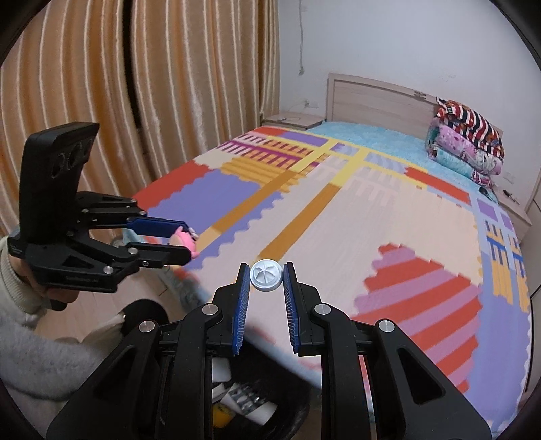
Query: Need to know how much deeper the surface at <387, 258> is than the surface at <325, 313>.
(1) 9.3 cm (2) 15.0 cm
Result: 2
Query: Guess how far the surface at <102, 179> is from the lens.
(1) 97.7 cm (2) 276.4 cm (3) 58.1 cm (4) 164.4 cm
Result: 1
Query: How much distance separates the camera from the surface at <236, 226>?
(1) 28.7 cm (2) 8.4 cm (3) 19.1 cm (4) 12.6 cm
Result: 1
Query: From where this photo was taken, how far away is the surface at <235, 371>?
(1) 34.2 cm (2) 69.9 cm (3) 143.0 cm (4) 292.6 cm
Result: 1
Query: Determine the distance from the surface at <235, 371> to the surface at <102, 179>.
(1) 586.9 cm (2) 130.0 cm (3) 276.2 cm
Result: 2
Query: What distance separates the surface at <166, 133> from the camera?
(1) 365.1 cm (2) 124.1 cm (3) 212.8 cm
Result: 2
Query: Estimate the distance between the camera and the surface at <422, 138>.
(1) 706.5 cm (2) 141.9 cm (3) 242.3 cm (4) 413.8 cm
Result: 2
